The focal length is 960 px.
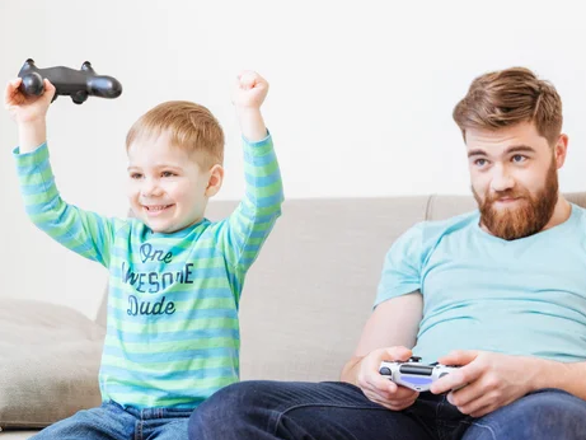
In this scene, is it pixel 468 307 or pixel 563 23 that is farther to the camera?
pixel 563 23

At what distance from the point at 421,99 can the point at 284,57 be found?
0.47 metres

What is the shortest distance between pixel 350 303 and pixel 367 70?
0.73m

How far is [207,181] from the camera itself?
1668mm

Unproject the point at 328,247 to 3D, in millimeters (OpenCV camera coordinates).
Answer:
(80, 61, 2138)

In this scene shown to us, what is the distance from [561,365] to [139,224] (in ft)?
2.51

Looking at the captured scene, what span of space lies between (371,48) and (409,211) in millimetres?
607

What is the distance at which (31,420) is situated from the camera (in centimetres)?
171

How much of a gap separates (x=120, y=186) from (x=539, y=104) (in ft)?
5.63

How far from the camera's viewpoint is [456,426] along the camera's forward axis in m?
1.49

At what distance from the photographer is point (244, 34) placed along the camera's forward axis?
2.77 m

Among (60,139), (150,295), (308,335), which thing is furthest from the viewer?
(60,139)

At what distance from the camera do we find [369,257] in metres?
2.07

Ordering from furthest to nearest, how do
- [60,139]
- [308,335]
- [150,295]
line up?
[60,139] > [308,335] > [150,295]

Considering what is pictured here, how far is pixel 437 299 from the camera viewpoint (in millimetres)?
1765

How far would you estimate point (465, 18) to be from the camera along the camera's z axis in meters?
2.33

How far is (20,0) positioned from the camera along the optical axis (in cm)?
344

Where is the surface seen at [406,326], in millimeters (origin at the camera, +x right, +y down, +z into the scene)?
(214, 200, 1802)

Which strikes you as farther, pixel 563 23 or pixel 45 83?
pixel 563 23

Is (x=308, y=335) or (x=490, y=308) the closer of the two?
(x=490, y=308)

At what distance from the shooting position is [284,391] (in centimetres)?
147

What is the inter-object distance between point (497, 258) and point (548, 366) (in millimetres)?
356

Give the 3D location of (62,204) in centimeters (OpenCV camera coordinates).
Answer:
(-41, -3, 172)
